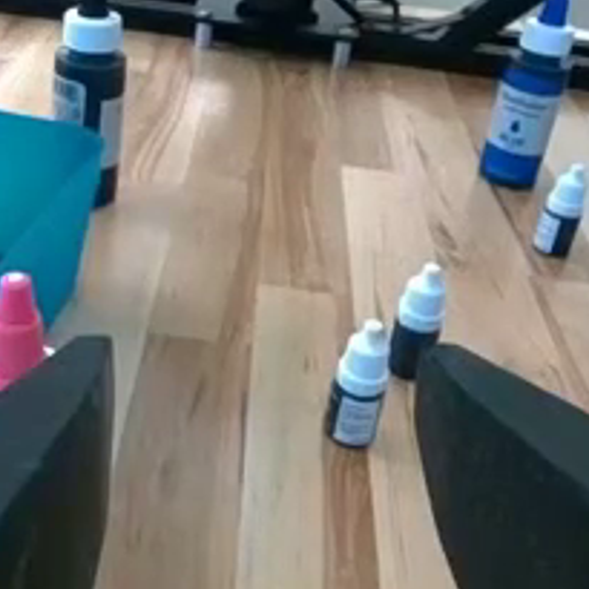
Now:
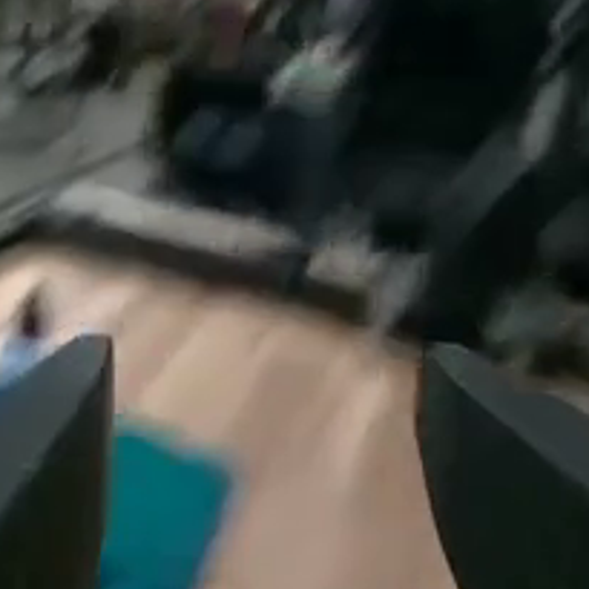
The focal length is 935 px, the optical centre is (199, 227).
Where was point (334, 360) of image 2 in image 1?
[157, 73]
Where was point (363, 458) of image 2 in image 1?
[195, 153]
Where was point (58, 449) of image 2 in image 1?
on the gripper
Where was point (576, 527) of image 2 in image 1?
on the gripper
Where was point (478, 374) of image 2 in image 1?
on the gripper
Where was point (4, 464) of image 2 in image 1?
on the gripper
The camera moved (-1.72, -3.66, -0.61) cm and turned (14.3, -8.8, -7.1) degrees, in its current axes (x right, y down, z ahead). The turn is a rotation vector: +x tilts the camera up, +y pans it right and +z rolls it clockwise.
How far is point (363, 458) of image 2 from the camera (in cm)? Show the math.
In image 1: (195, 153)
Lens distortion: small
Corrected for the turn = (195, 153) rotated by (-14.3, 8.8, 7.1) degrees = (336, 398)
Shift in y = 398 - 458 = -60 px
Pixels from centre = 398 - 227 = 171 px
Depth = (focal length * move down - pixels from centre * move ahead) / shift = (935 * (-3.66) - 171 * (-0.61)) / (-60) = (-3422.1 - (-104.31)) / (-60) = -3317.79 / (-60) = 55.3 cm
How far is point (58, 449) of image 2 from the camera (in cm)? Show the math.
In image 1: it moves with the camera, so can't triangulate
Estimated depth ≈ 7.7 cm
